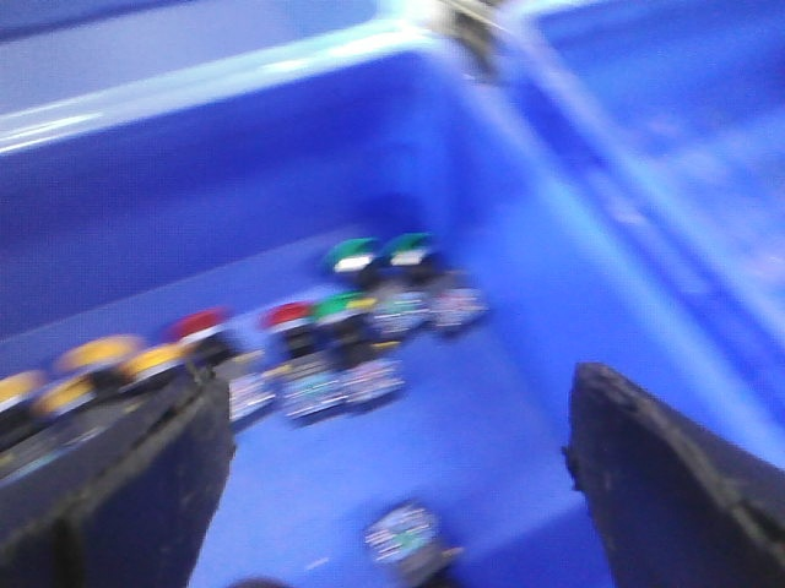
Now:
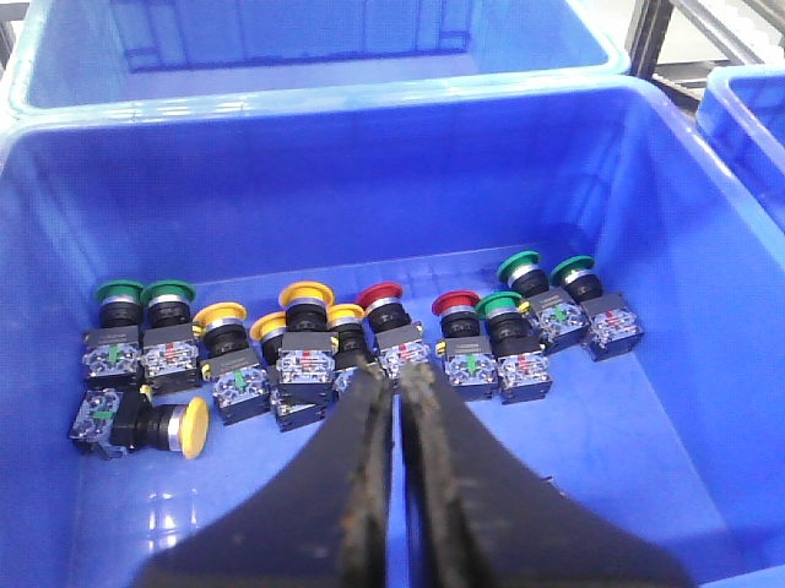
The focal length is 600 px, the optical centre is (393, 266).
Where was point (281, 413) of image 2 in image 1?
hidden
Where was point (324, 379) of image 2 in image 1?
hidden
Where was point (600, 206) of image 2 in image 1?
[425, 176]
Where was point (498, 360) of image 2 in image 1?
[344, 374]
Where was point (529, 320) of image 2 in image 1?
[370, 318]
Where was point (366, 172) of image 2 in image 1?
[138, 193]
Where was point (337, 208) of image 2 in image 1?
[118, 237]
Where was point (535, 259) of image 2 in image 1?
[363, 246]
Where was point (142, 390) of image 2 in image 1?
out of view
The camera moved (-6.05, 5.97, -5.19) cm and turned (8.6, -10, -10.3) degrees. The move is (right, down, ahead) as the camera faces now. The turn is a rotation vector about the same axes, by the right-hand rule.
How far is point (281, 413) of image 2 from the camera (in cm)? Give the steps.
Same point in image 1: hidden, so can't triangulate
Depth ≈ 39.6 cm
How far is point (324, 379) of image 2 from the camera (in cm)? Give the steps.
Same point in image 1: hidden, so can't triangulate
Depth ≈ 38.2 cm
